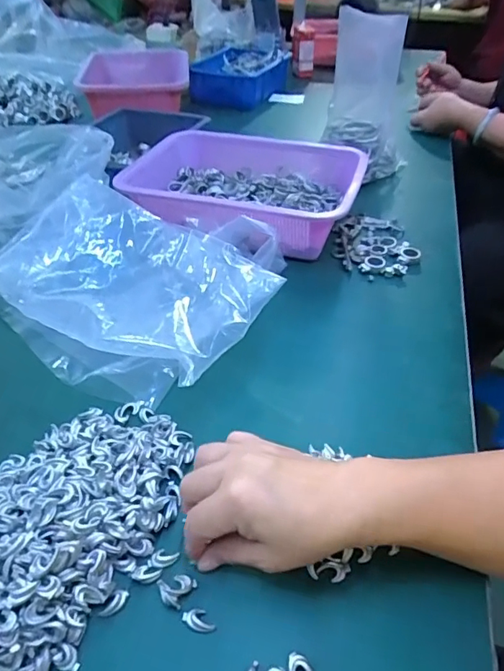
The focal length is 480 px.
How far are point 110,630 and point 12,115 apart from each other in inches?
40.62

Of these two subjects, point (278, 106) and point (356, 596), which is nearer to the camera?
point (356, 596)

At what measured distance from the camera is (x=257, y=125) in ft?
3.87

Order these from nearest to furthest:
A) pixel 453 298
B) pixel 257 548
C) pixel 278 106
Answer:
pixel 257 548 < pixel 453 298 < pixel 278 106

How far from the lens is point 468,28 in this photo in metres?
1.25

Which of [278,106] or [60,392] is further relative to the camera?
[278,106]

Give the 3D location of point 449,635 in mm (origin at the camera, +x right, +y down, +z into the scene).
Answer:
(121, 185, 297)

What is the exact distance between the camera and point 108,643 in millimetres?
295

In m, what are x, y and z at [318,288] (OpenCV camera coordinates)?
(0.077, -0.055, 0.565)

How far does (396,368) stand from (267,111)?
33.37 inches

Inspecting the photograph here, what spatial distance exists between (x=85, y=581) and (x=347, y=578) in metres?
0.17

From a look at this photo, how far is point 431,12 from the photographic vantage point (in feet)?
4.07

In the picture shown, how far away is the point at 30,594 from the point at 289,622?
0.515 ft

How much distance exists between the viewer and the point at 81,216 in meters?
0.58

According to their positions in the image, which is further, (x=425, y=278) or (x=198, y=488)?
(x=425, y=278)

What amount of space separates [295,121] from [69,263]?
0.83 metres

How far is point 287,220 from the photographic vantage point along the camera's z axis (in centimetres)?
55.1

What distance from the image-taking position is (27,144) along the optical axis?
2.198 ft

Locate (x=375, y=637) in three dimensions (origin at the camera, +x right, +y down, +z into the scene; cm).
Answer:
(7.6, 18.7, 29.8)

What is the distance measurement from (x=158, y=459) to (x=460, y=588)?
23.0 cm

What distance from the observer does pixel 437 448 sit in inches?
16.32

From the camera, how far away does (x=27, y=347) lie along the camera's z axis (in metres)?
0.50

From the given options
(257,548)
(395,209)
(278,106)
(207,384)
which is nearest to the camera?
(257,548)
